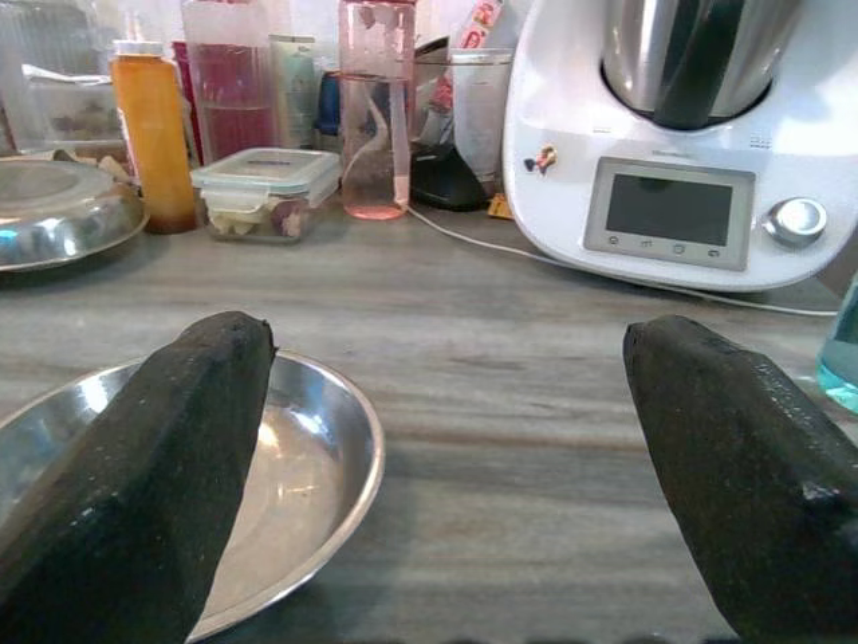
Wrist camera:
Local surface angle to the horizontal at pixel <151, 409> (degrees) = 3
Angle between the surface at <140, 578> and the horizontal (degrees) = 87
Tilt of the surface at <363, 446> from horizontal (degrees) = 62
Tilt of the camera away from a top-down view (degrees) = 61
